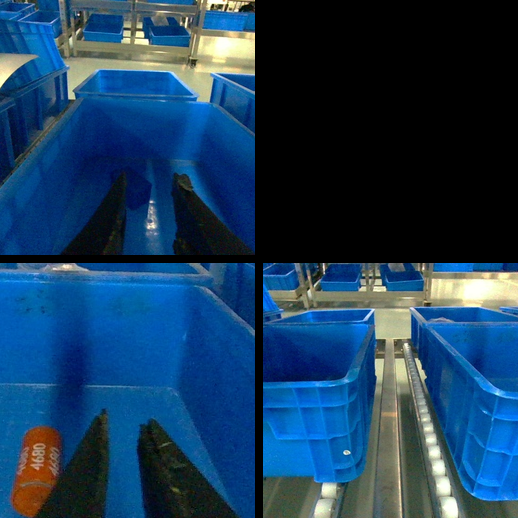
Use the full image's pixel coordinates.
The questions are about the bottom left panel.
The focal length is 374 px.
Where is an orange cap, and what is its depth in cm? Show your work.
Position in the image: (35, 469)
Edge pixels: (27, 517), (47, 426)
Span in pixels = √((47 - 27)² + (517 - 426)²) = 93 px
Real span ≈ 8.8 cm
Depth = focal length · real span / span in pixels = 374 · 8.8 / 93 = 35.4 cm
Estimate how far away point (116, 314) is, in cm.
50.1
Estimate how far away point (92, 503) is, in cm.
6.6
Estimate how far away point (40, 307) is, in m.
0.50
